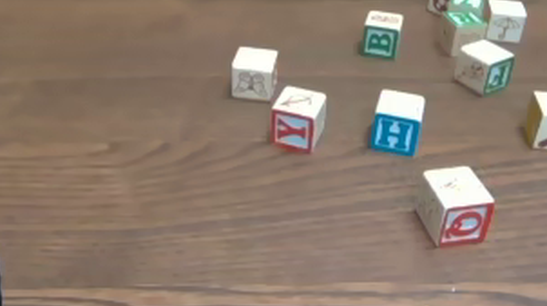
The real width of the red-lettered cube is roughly 4.1 cm.
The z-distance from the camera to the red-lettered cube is 31.2 cm.
